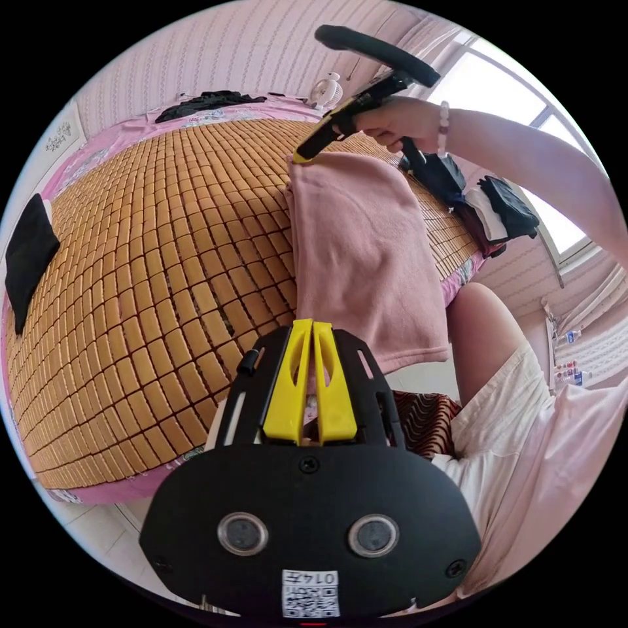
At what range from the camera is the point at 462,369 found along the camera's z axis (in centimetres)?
41.5

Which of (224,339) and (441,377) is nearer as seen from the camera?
(224,339)

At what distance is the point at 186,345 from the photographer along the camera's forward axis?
211 mm

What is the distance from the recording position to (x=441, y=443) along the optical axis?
0.298 m

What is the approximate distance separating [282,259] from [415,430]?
47.9 centimetres

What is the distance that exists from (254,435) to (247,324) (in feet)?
0.669

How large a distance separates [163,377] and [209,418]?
8.3 cm

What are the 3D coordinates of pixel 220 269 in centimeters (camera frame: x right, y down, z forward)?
(-14.7, -7.8, 25.6)

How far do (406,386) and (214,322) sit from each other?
1180 mm

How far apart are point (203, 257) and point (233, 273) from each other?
62mm

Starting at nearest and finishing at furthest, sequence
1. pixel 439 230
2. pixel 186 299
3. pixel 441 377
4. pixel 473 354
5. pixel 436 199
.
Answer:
1. pixel 186 299
2. pixel 473 354
3. pixel 439 230
4. pixel 436 199
5. pixel 441 377

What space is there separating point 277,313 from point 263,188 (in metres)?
0.311

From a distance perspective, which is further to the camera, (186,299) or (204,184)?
(204,184)

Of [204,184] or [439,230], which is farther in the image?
[439,230]

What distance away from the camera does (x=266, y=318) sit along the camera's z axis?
0.258 metres

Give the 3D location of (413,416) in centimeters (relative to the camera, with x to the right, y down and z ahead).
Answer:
(25.0, 24.3, 39.4)

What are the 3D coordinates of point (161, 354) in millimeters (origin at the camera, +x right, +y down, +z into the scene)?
(-210, 47, 196)

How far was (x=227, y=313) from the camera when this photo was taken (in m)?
0.241

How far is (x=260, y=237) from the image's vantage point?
30.0 centimetres

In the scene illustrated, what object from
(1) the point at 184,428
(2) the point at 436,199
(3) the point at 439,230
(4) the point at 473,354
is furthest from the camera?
(2) the point at 436,199

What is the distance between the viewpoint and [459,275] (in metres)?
0.520

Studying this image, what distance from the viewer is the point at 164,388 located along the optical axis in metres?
0.185

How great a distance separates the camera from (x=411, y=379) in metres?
1.098
